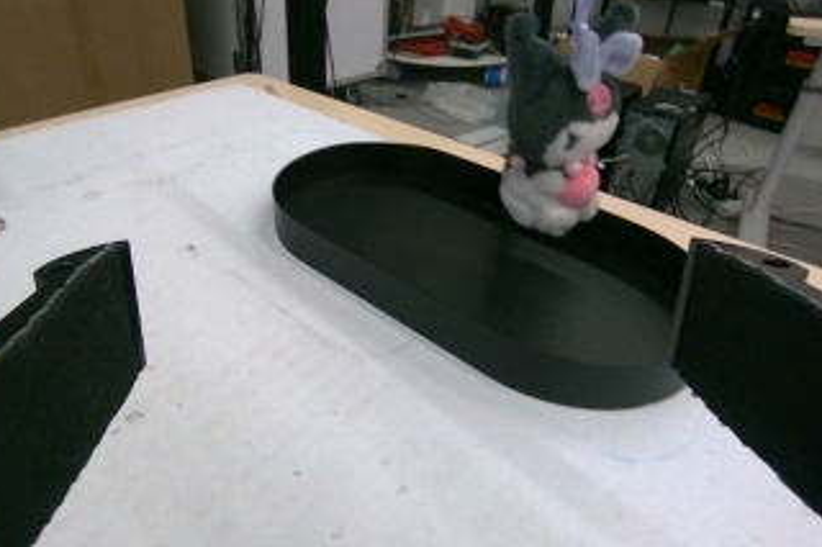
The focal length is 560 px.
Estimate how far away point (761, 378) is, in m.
0.07
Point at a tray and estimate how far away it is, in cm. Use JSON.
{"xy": [545, 309], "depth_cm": 32.5}
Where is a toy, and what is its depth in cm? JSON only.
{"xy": [566, 91], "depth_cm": 28.6}
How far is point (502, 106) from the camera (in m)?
2.48
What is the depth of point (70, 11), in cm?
177.6
